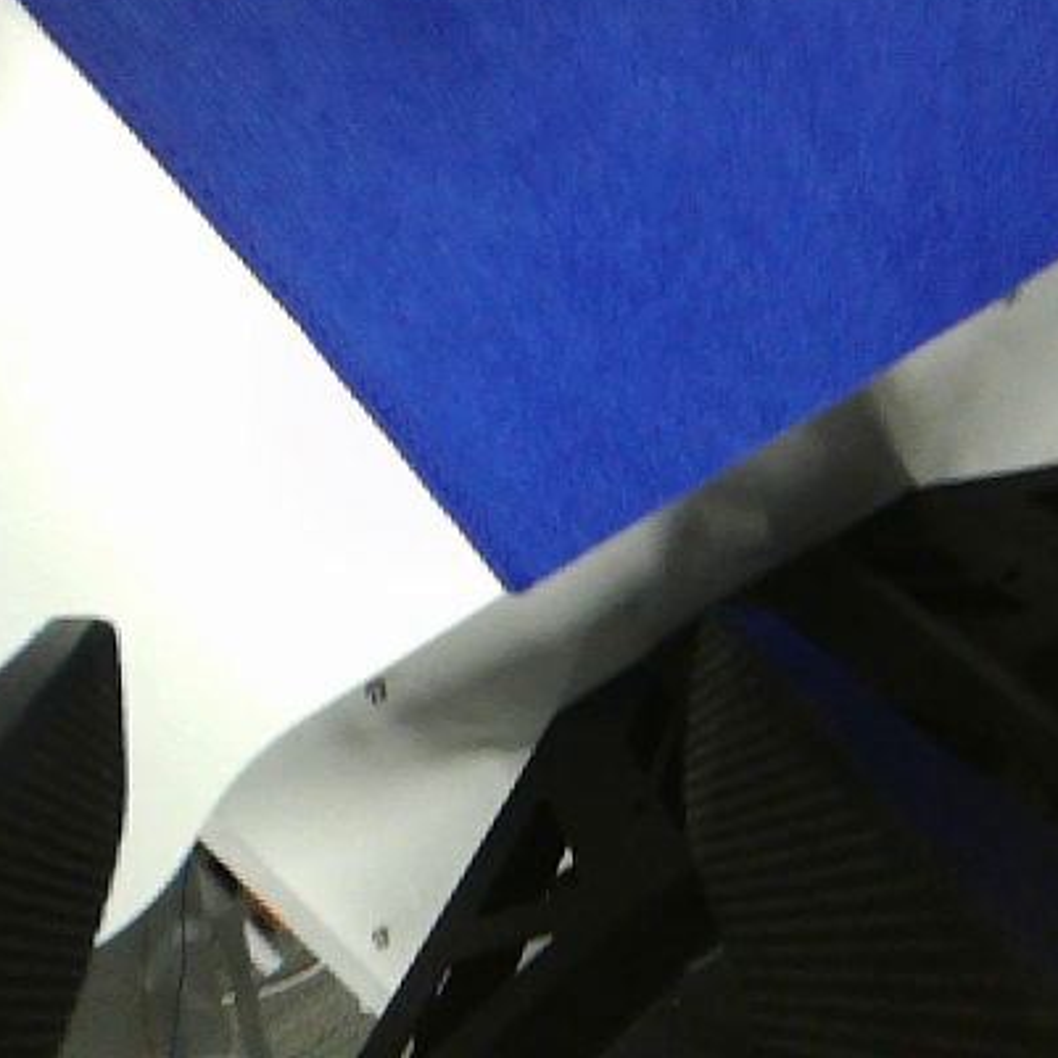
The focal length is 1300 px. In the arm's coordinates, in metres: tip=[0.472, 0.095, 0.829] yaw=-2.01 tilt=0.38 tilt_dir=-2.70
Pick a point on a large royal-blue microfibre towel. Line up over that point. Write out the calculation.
Large royal-blue microfibre towel: at (616, 120)
Going straight down, the gripper lands at: (207, 221)
Error right in the picture ≈ 0.066 m
Error up in the picture ≈ 0.009 m
Picture right, in the arm's axes = (cos(yaw), sin(yaw)) = (cos(-2.01), sin(-2.01)) = (-0.425, -0.905)
Picture up, in the arm's axes = (-sin(yaw), cos(yaw)) = (0.905, -0.425)
Move = error right · picture right + error up · picture up = 0.066 · (-0.425, -0.905) + 0.009 · (0.905, -0.425) = (-0.020, -0.064) m
Target = tip + move = (0.472, 0.095) + (-0.020, -0.064) = (0.452, 0.031) m
Length of the move = √((-0.020)² + (-0.064)²) = 0.067 m
Lined up before the move (within 0.02 m)? 0.067 ≥ 0.02, so no
